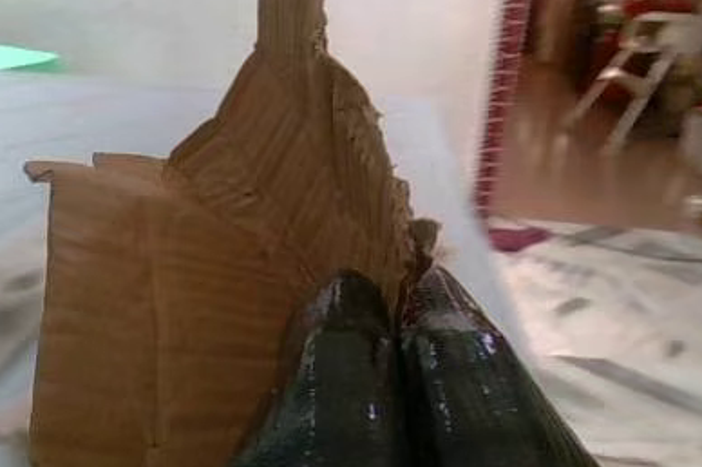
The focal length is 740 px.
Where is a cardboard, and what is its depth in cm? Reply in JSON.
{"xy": [189, 254], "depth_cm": 14.3}
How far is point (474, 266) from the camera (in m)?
0.450
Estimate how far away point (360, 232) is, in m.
0.122
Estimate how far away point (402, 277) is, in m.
0.104
